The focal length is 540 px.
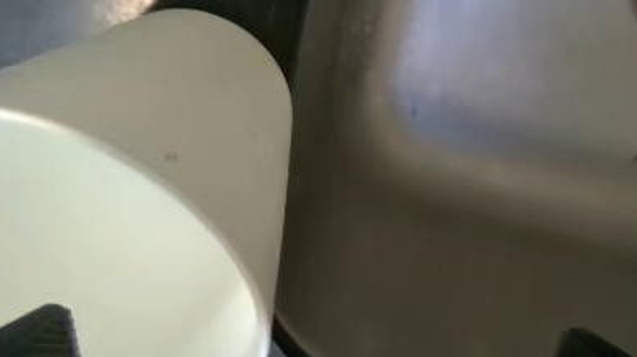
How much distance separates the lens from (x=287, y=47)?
0.156m

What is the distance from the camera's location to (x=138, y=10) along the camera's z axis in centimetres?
15.3

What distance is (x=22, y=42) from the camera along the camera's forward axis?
16.0cm

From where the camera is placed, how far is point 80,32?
15.8 centimetres

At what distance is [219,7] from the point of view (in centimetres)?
15.2

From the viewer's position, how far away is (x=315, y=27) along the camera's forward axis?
0.154 m
